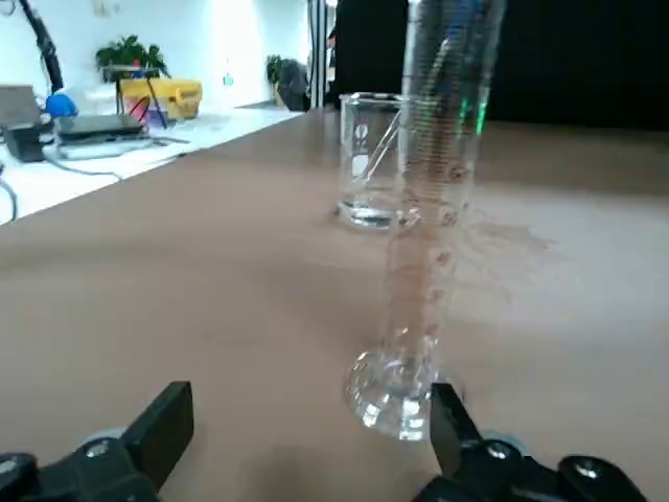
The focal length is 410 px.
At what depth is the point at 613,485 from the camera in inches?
3.31

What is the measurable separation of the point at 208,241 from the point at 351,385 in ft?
0.708

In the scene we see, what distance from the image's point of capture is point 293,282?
302 mm

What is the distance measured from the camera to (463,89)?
0.436 feet

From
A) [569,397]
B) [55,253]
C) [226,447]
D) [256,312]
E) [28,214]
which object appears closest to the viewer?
[226,447]

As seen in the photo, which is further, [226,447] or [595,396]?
[595,396]

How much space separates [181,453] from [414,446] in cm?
9.8

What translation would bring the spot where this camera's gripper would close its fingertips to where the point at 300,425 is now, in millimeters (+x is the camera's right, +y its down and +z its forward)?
(-8, 26, 29)

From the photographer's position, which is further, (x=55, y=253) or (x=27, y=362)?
(x=55, y=253)

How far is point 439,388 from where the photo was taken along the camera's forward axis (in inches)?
5.16

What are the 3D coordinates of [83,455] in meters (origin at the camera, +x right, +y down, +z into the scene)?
(-0.059, 0.047, 0.094)

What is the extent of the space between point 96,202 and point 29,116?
1.926 ft

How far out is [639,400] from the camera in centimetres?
20.4

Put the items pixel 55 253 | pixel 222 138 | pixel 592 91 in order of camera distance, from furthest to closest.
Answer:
pixel 592 91 → pixel 222 138 → pixel 55 253

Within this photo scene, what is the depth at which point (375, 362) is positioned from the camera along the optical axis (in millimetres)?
225

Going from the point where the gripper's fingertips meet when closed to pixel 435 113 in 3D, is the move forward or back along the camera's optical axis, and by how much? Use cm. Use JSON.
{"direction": "back", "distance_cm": 1.8}

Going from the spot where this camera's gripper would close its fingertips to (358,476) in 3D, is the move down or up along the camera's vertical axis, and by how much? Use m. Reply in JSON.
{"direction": "down", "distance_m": 0.038}

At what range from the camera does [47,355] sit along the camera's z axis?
0.221 metres

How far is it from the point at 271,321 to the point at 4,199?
0.402m

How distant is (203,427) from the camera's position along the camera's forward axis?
0.182 m

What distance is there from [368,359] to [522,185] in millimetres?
448

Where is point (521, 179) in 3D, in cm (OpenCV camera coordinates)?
(27.4, -11.5, 59.9)

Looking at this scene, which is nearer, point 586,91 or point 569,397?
point 569,397

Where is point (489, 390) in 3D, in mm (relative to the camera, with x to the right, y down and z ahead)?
(79, 69, 207)

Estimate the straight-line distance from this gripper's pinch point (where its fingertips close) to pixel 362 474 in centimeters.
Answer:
4.3

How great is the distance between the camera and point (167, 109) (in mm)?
955

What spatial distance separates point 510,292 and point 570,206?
258 millimetres
